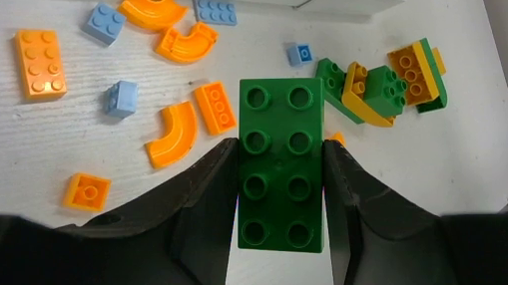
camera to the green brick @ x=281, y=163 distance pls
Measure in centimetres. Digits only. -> 13.8
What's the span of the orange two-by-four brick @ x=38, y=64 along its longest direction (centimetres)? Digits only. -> 3.4
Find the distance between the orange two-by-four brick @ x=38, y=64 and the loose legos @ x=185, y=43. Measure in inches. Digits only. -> 3.3
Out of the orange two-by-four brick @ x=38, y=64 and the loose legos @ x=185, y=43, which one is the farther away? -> loose legos
